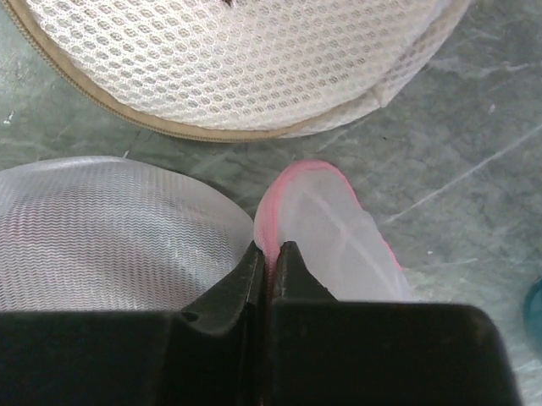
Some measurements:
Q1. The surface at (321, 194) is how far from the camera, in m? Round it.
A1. approx. 0.19 meters

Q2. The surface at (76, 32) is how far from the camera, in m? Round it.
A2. approx. 0.13 meters

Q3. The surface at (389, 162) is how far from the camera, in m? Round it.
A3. approx. 0.22 meters

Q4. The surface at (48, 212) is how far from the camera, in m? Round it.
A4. approx. 0.14 meters

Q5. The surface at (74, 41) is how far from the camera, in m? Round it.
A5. approx. 0.13 meters

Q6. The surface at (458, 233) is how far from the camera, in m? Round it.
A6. approx. 0.26 meters

